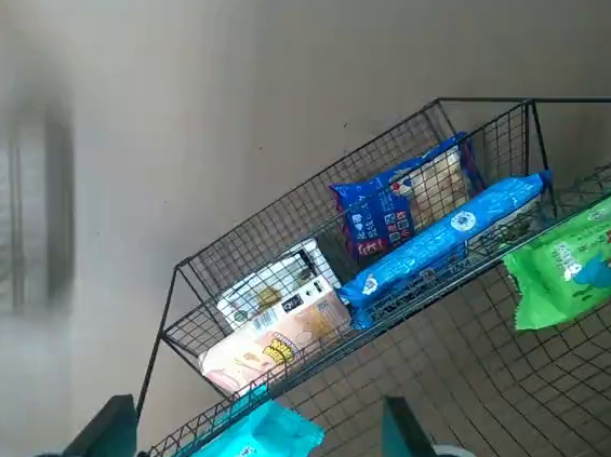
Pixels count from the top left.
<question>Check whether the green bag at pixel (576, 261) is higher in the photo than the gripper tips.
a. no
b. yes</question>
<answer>b. yes</answer>
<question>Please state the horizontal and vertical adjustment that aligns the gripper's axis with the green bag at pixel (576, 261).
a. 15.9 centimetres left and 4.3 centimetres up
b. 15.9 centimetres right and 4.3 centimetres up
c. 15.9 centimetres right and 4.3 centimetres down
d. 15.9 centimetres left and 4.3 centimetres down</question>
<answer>b. 15.9 centimetres right and 4.3 centimetres up</answer>
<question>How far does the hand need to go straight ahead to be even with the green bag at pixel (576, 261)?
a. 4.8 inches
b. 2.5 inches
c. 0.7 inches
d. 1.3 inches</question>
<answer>b. 2.5 inches</answer>
